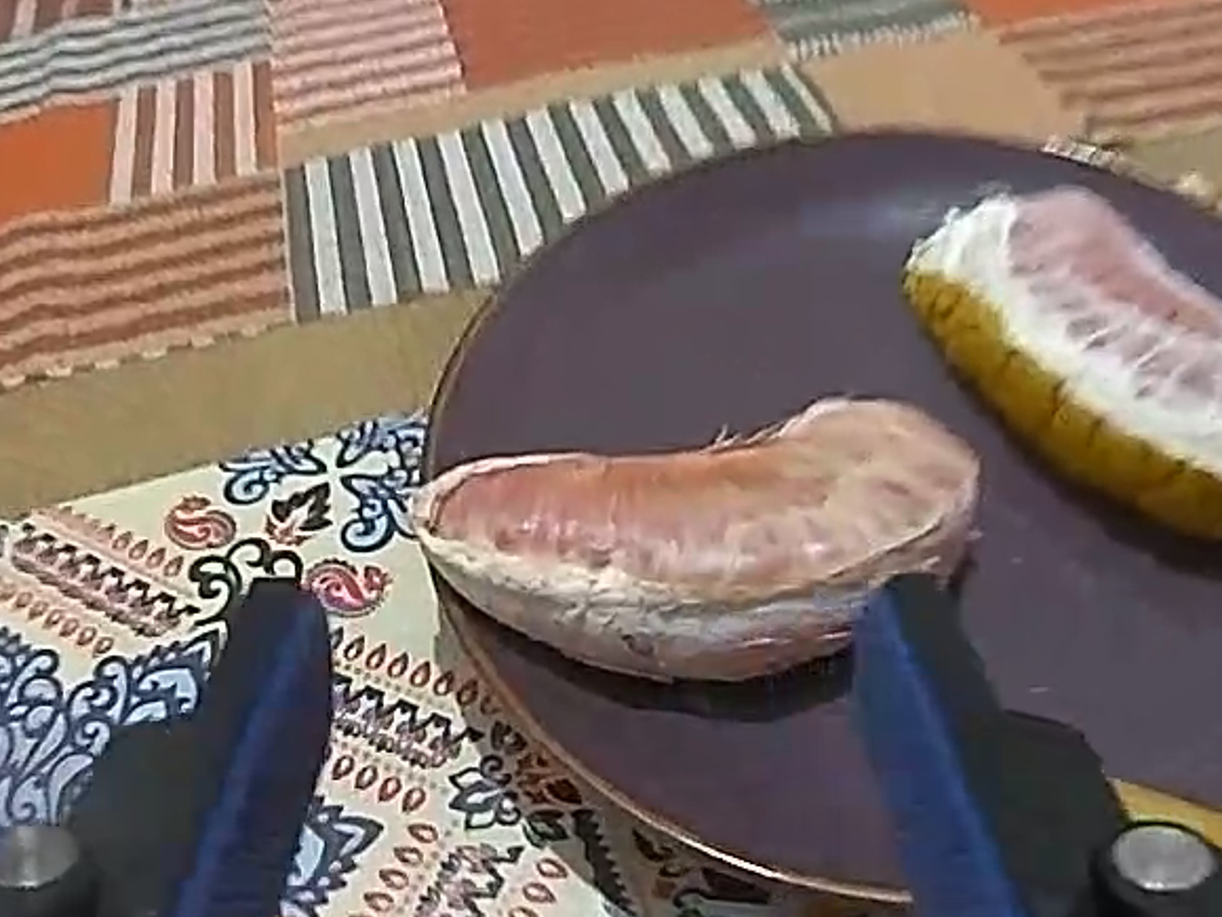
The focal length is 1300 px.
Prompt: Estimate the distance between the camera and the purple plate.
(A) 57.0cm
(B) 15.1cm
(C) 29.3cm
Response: (C)

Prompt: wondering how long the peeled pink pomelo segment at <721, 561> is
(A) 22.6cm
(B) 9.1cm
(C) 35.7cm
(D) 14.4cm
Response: (B)

